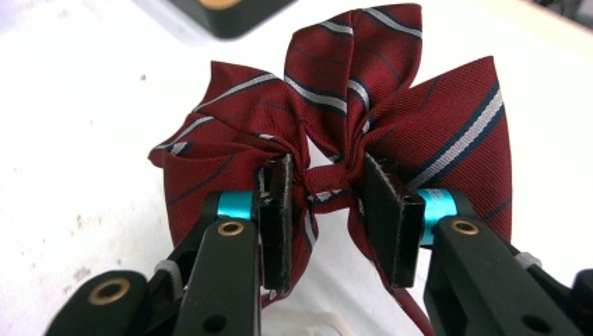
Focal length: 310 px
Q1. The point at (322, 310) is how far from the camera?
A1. 6.1 inches.

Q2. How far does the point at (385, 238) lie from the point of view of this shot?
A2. 3.2 inches.

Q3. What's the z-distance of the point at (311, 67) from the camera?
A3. 4.6 inches.

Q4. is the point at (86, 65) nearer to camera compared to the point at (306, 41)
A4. No.

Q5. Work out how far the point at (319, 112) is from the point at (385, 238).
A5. 2.0 inches.

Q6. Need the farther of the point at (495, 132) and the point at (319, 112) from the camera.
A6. The point at (319, 112).

